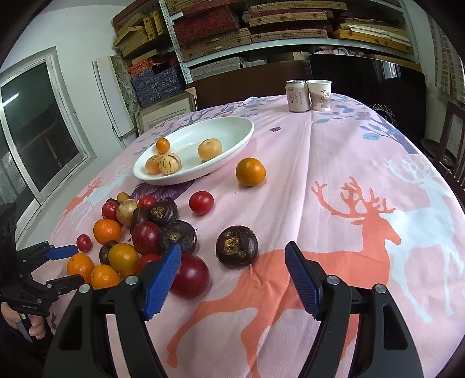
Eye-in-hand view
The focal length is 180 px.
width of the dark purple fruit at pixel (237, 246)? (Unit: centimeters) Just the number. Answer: 3.8
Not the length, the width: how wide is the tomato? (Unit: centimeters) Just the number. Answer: 3.0
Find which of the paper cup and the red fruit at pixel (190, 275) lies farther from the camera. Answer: paper cup
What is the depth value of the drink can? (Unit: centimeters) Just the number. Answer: 40.2
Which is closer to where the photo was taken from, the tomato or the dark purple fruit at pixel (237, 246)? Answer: dark purple fruit
